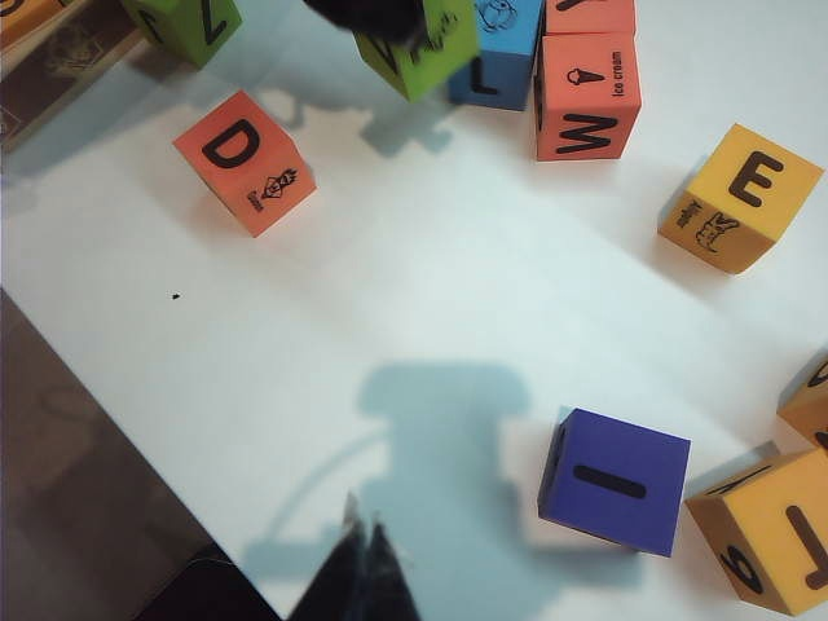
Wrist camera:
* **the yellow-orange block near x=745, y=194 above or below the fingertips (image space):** Above.
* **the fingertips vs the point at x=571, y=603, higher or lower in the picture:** Higher.
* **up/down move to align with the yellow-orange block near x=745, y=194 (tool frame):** 0.025 meters down.
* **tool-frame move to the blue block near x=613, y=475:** 0.090 meters to the right, 0.115 meters down and 0.122 meters forward.
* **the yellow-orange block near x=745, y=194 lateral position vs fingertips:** 0.167 meters to the right.
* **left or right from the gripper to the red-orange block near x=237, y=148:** Left.
